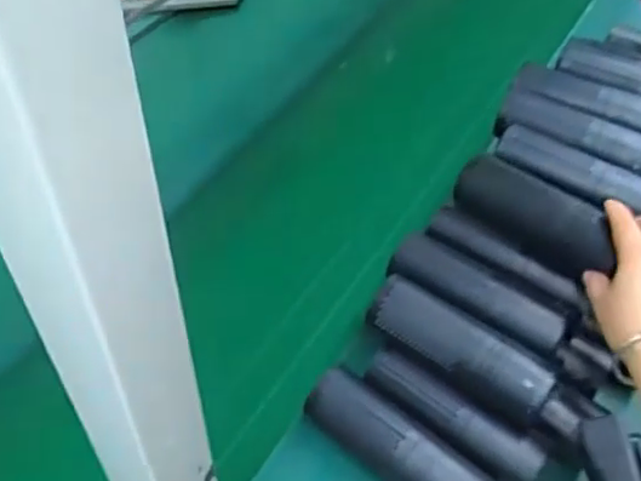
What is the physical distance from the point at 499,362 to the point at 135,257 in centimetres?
41.4

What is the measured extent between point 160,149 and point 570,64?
47.0cm

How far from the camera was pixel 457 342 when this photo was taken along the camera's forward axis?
0.605 m

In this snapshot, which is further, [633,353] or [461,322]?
[461,322]

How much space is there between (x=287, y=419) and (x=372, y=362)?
0.109 m

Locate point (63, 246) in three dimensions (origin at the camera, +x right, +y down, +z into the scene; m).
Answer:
(-0.070, 0.002, 0.202)

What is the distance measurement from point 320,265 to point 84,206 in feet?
1.824

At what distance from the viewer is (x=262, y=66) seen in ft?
3.307

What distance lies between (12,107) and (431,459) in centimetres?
48.6

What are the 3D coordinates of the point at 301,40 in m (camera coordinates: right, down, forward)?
(-0.028, -0.287, 1.054)

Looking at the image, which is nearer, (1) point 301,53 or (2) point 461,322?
(2) point 461,322

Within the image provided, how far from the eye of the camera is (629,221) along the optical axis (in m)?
0.563

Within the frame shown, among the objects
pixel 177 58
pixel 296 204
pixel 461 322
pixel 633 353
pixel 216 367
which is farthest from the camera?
pixel 177 58

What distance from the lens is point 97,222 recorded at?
20.8cm

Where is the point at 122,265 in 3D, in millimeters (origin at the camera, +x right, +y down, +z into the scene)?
(-62, 8, 231)

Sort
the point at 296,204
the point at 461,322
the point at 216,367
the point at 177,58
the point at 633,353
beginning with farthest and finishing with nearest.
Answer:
the point at 177,58 > the point at 296,204 > the point at 216,367 > the point at 461,322 > the point at 633,353

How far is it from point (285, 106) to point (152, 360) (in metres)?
0.706

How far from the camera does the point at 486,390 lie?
585 mm

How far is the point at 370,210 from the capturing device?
785 millimetres

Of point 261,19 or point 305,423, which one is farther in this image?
point 261,19

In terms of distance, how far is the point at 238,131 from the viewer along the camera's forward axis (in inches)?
35.96

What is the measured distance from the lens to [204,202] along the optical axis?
2.331ft

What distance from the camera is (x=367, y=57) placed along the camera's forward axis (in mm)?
1027
